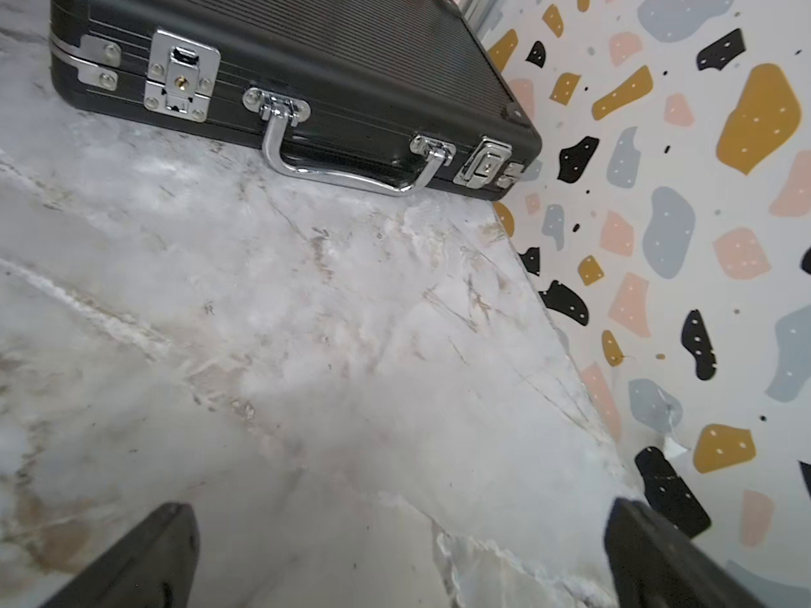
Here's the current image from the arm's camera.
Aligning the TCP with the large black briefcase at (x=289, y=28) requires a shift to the left.
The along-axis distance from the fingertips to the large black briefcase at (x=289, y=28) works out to 20.2 cm.
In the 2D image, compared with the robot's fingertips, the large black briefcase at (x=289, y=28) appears higher.
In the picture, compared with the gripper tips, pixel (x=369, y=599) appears lower.
